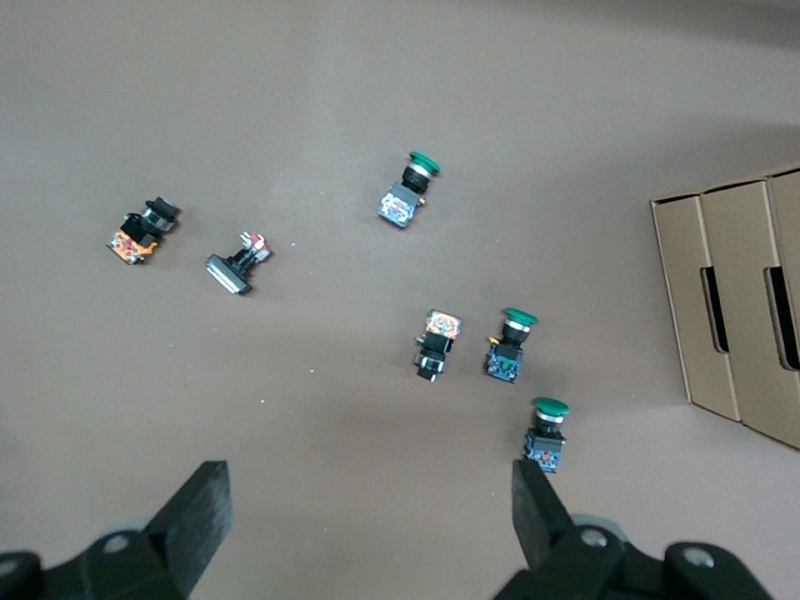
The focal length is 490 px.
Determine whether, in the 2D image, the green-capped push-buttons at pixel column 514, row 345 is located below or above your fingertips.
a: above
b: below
a
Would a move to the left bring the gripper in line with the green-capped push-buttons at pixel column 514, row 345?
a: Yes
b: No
b
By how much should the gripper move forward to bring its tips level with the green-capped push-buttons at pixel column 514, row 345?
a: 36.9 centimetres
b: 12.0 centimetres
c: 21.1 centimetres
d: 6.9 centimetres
a
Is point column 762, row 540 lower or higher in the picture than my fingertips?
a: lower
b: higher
a
